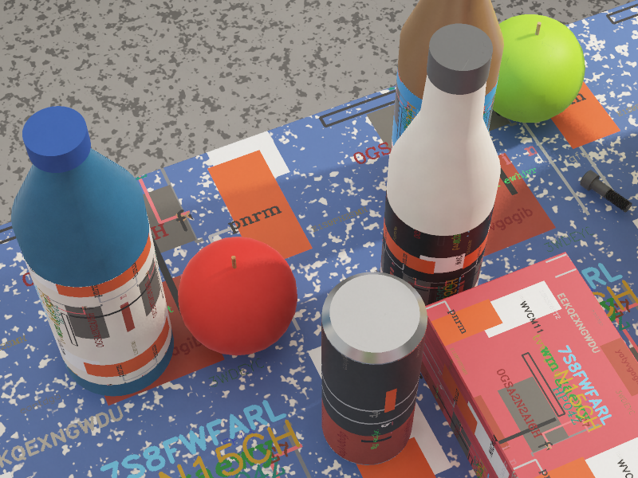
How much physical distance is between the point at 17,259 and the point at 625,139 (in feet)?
1.37

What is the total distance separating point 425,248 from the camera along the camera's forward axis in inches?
26.02

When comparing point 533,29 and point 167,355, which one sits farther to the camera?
point 533,29

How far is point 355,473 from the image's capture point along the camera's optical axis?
27.37 inches

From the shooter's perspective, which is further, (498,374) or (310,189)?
(310,189)

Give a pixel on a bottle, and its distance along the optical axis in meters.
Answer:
[91, 257], 0.599 meters

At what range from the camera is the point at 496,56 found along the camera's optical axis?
0.68 m

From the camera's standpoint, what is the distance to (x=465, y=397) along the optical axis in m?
0.66

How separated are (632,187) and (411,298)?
268 mm

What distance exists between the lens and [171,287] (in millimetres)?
764

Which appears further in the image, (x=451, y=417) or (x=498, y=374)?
(x=451, y=417)

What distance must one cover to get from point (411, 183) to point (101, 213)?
0.16 meters

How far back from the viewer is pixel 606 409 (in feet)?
2.12

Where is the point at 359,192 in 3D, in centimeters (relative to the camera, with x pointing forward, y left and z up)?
(80.5, -2.7, 3.1)

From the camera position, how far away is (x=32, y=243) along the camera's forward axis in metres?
0.60

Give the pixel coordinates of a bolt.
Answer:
(604, 190)

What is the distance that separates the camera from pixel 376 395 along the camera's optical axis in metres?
0.62

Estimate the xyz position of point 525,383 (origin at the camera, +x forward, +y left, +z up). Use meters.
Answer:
(0.654, -0.112, -0.079)

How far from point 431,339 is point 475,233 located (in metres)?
0.07
